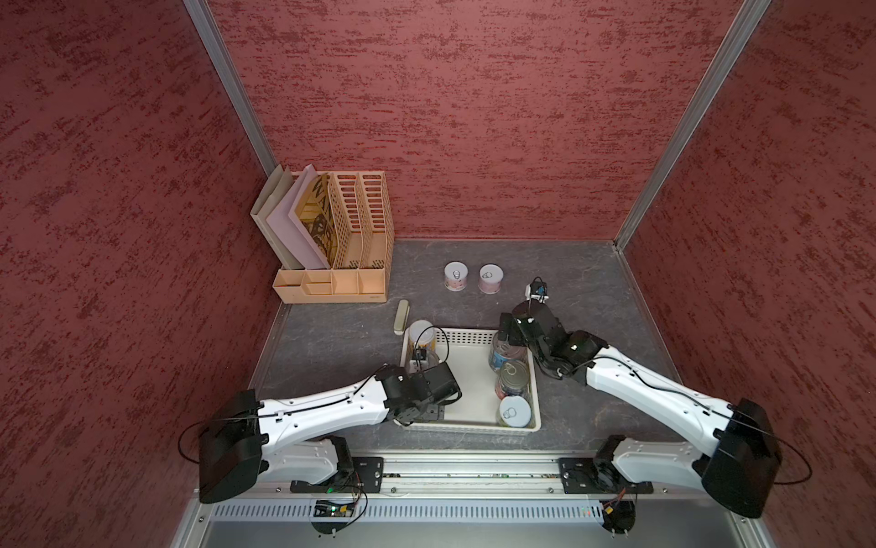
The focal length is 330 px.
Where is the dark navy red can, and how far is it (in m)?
(514, 379), 0.801 m
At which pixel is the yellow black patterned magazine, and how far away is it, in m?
(316, 209), 1.015 m
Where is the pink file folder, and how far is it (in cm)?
(283, 216), 90.3 cm
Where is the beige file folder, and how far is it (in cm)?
(285, 259), 99.1 cm
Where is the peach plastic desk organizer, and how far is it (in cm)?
(331, 235), 108.0 cm
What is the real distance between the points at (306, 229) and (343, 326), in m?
0.303
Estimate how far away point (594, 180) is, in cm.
107.0
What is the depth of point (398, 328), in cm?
96.8
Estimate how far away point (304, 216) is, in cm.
93.5
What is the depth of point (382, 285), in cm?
102.4
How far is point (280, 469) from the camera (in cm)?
51.3
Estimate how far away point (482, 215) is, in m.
1.182
